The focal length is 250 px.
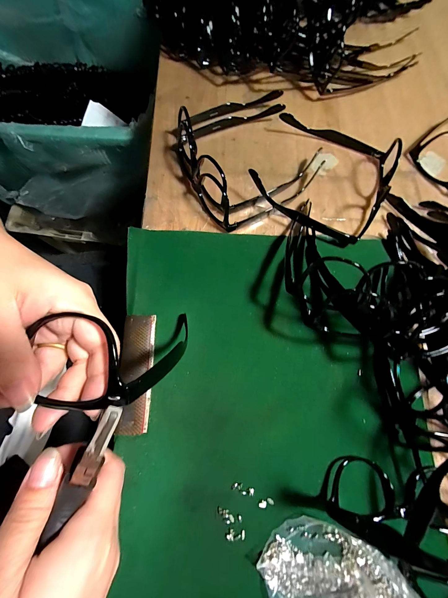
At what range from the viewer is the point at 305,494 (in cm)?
23.6

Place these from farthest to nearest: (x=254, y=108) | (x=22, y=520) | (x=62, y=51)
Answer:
(x=62, y=51)
(x=254, y=108)
(x=22, y=520)

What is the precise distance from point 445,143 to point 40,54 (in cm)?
101.8

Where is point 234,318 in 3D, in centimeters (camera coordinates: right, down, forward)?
(1.2, 2.2, 28.5)

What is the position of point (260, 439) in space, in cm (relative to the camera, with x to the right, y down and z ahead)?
(3.6, 14.0, 24.8)

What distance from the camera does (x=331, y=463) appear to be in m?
0.243

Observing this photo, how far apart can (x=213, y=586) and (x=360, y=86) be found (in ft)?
2.074

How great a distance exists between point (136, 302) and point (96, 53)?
0.853 m

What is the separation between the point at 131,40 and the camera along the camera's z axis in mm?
656

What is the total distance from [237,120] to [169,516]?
1.543ft

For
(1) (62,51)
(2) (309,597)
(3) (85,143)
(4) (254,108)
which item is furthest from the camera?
(1) (62,51)

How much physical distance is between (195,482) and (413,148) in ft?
1.616

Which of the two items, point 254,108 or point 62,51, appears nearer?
point 254,108

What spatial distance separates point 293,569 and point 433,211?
41.2 centimetres

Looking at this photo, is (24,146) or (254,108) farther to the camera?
(24,146)

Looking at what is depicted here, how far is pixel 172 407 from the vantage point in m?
0.255

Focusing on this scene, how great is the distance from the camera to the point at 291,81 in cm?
36.7

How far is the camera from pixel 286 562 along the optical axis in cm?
22.0

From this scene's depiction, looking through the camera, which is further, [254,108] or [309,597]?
[254,108]

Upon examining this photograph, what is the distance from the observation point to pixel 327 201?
0.325m

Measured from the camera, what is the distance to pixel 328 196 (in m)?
0.326

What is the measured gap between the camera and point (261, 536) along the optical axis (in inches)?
8.88

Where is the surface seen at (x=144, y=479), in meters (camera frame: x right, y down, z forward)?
(-0.076, 0.173, 0.237)
